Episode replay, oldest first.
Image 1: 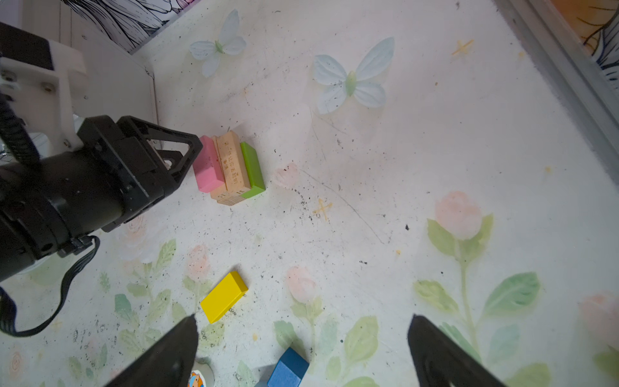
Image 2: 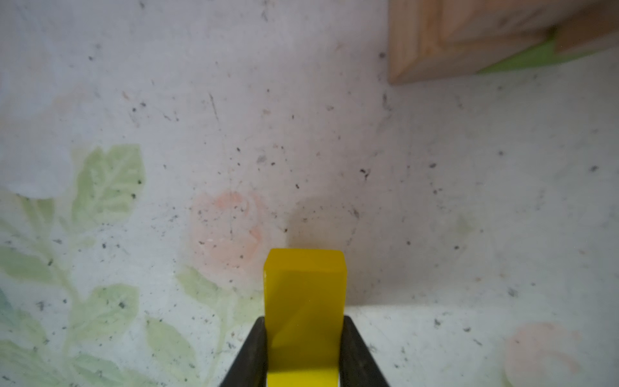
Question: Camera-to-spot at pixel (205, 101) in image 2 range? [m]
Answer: 0.089 metres

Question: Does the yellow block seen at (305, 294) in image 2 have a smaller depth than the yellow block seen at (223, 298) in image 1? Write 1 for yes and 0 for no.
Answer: 1

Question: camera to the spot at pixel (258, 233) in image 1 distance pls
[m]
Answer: 0.291 metres

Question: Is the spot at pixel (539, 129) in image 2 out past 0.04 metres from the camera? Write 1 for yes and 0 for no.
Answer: 1

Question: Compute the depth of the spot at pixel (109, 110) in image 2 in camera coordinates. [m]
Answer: 0.093 metres

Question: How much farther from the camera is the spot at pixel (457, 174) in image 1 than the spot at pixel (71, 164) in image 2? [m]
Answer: 0.125 metres

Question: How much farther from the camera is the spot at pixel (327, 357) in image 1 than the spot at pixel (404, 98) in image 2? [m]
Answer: 0.160 metres

